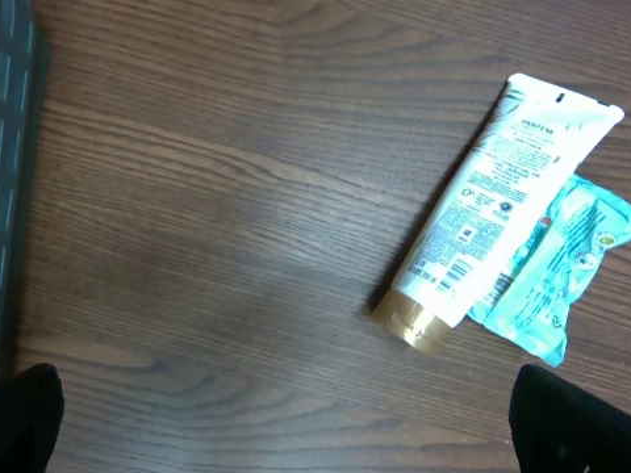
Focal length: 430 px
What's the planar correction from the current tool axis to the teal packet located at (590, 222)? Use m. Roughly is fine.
right 0.21 metres; down 0.04 metres
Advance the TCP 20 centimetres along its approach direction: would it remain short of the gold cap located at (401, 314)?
no
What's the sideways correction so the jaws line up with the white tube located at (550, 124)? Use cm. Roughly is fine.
right 19 centimetres
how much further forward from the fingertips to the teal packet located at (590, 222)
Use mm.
187 millimetres
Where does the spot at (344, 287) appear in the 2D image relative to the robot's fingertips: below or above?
above
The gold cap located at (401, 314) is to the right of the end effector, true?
yes
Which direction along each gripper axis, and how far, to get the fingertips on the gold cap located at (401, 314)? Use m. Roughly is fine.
right 0.08 metres; down 0.09 metres; forward 0.16 metres
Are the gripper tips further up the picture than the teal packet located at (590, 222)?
no
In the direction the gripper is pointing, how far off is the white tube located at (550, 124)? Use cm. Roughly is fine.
22 centimetres
